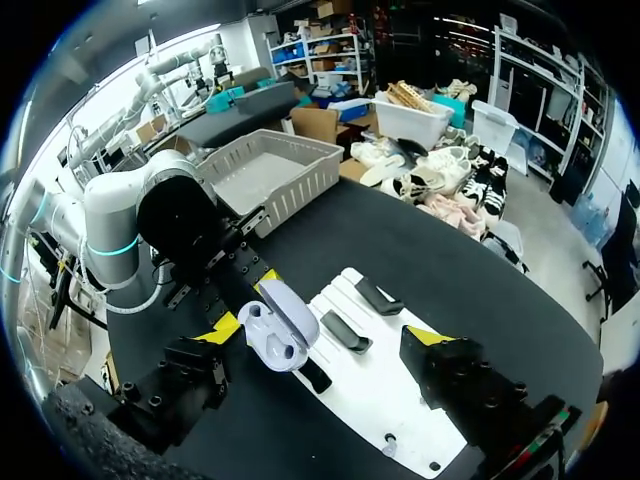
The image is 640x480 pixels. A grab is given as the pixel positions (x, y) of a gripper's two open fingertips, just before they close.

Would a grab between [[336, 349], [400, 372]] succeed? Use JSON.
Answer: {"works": false, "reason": "slips"}

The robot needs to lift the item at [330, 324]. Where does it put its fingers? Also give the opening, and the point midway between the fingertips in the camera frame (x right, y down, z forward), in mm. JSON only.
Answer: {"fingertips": [[333, 348], [357, 324]], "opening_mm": 42, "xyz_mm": [26, 104, 241]}

